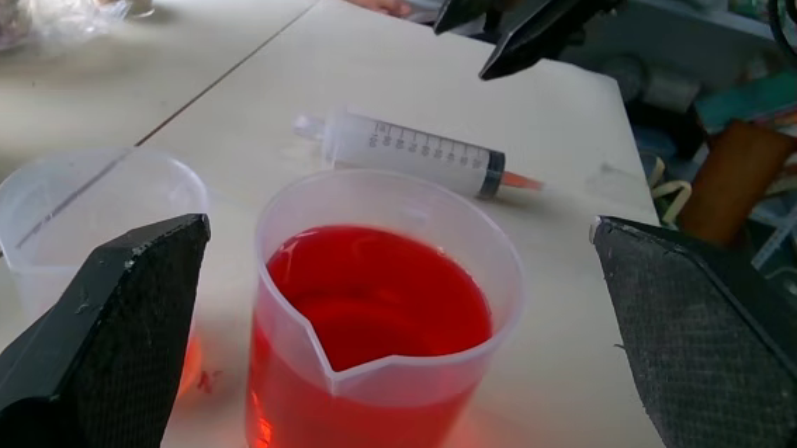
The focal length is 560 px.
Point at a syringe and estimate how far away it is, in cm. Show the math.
Position in the image: (354, 141)
Opposite edges: (294, 129), (541, 183)
Span in pixels = √((541 − 294)² + (183 − 129)²) = 253 px
Physical span ≈ 19.1 cm
Distance from the camera = focal length × physical span / span in pixels = 560 × 19.1 / 253 = 42.3 cm
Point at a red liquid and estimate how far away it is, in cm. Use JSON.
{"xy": [380, 295], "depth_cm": 24.1}
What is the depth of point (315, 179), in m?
0.212
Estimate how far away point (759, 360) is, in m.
0.061
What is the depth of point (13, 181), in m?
0.209
